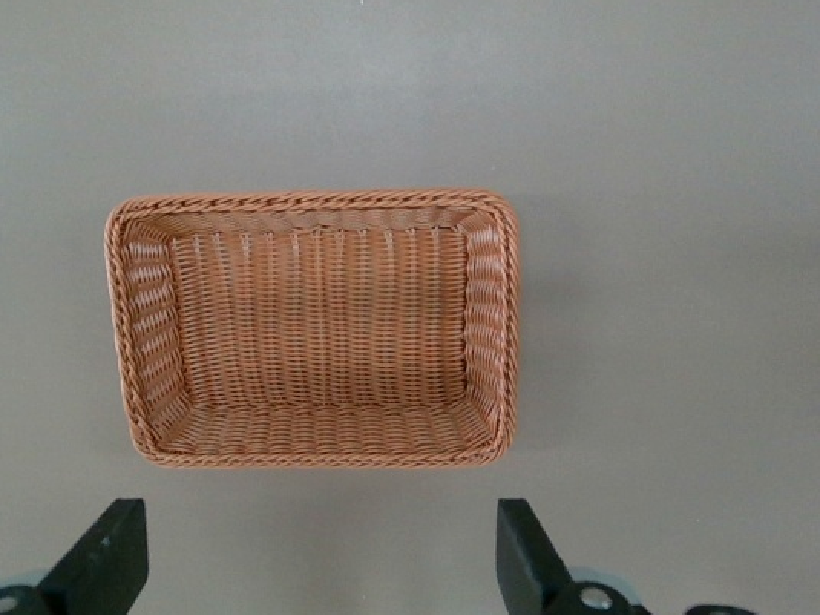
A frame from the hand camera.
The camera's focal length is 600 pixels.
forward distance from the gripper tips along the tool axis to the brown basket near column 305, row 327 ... 39.5 cm
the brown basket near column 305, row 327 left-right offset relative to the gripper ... left by 4.2 cm
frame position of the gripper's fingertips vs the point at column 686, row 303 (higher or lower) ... lower
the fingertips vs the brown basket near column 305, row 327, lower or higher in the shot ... lower
